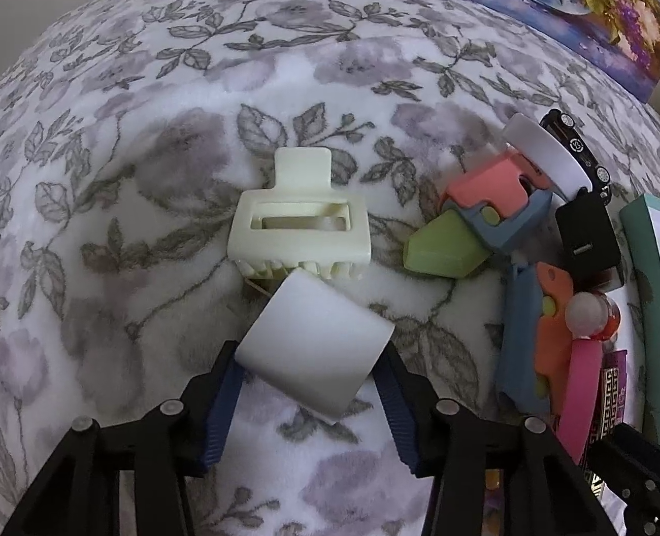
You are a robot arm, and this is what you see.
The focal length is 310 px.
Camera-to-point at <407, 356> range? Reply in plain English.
Maybe 12.7 cm.

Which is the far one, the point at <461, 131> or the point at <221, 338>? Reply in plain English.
The point at <461, 131> lies farther out.

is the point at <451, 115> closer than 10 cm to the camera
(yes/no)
No.

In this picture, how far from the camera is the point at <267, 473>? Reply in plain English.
Depth: 10.7 cm.

